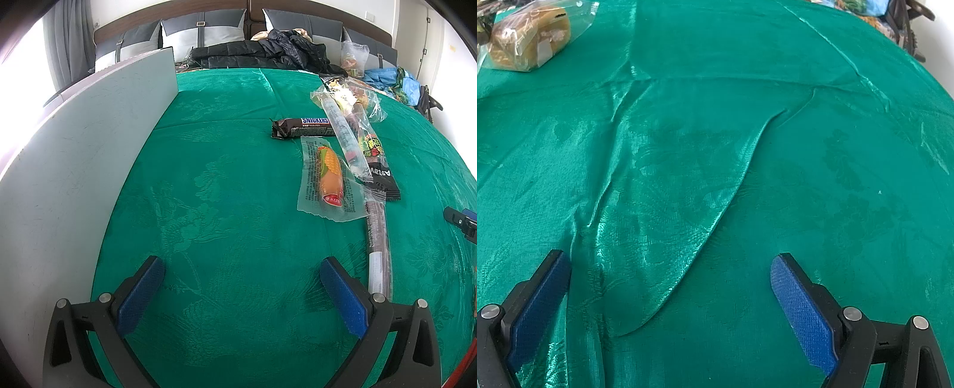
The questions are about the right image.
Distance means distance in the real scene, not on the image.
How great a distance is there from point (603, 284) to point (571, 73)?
18.0 cm

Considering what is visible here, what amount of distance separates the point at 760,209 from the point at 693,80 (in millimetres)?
117

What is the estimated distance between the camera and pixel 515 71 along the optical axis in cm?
18.8

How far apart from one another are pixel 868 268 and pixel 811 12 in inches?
17.39

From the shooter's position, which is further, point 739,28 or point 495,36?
point 739,28

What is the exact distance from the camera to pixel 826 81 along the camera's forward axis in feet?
0.73

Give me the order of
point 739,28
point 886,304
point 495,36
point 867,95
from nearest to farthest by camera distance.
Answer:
point 886,304
point 495,36
point 867,95
point 739,28

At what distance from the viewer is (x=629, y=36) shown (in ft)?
0.77

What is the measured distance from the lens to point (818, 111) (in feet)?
0.62

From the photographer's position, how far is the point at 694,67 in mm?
205

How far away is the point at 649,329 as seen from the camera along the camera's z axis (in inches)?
3.78

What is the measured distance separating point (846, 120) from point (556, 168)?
206 mm

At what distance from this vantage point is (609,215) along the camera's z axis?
12.2 centimetres

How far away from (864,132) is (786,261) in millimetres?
139

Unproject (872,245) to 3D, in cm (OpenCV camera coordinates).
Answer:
(8.9, 2.9, 13.1)

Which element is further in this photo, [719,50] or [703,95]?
[719,50]

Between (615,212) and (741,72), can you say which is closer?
(615,212)

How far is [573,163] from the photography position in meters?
0.14

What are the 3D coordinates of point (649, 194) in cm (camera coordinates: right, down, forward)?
(-3.2, 0.0, 13.2)

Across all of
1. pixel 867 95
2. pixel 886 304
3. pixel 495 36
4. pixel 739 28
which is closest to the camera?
pixel 886 304

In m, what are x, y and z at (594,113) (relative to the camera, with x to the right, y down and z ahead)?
(-0.079, -0.054, 0.162)

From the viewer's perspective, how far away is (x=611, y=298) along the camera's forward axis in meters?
0.10

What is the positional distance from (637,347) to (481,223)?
0.345 ft
